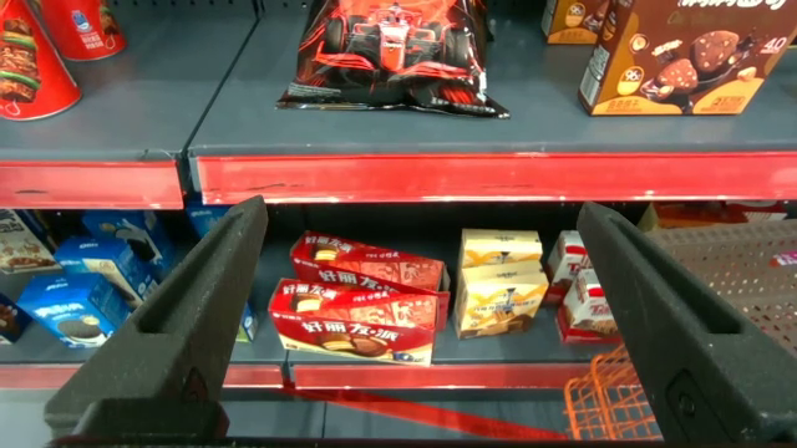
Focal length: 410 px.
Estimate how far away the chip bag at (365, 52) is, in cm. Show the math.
Actual size: about 16.7 cm
Opposite edges: (299, 50), (484, 58)
Apparent size = sqrt((484 - 299)^2 + (58 - 50)^2) = 185 px
Distance from the camera = focal length * actual size / apparent size = 410 * 16.7 / 185 = 37.0 cm
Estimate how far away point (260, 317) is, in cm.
70.8
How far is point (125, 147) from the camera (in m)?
0.343
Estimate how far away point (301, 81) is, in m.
0.371
